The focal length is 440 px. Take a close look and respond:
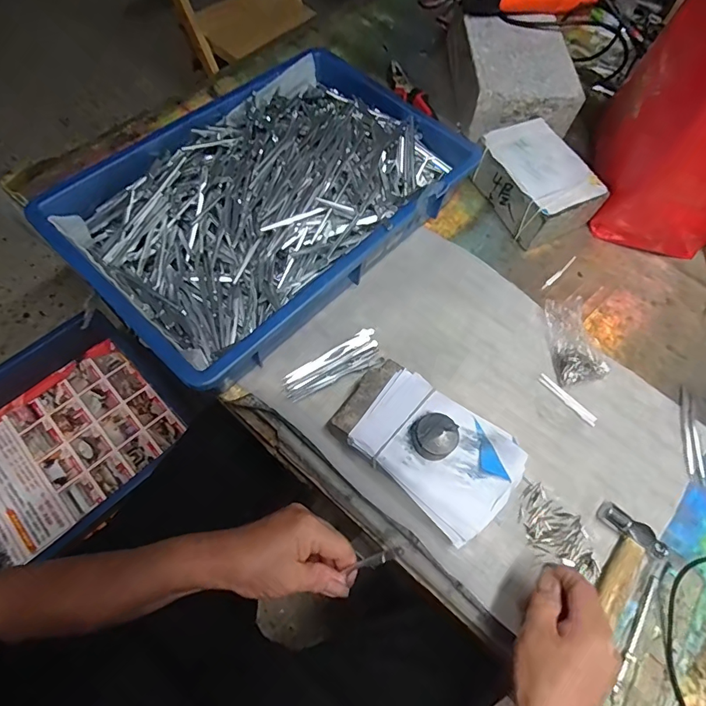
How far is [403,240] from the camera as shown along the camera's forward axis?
0.539 m

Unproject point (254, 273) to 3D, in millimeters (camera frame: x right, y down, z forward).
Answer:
(-102, -83, 461)

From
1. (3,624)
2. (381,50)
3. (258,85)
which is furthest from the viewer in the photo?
(381,50)

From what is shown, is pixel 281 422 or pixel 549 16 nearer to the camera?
pixel 281 422

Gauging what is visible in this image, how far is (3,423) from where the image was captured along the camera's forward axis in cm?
66.4

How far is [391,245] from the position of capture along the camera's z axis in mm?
522

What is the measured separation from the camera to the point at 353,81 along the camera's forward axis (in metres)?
0.568

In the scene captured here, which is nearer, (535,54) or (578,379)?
(578,379)

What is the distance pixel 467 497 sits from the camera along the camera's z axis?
15.18 inches

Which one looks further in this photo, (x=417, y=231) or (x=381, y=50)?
(x=381, y=50)

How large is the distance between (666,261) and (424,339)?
13.32 inches

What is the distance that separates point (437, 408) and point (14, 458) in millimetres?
624

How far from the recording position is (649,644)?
38.2cm

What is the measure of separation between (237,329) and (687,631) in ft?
1.629

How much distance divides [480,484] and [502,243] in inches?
12.33

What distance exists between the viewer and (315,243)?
472 mm

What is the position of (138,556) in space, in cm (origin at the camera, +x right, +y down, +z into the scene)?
(-15.4, 14.6, 32.0)

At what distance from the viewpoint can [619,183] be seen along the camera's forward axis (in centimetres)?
52.2

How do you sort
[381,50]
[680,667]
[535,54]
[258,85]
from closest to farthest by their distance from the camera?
[680,667], [258,85], [535,54], [381,50]

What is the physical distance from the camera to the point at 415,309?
505mm

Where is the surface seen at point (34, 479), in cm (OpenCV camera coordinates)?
(-45.8, 18.1, 63.8)

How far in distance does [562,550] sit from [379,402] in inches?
8.54

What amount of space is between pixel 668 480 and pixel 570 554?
13.3 centimetres
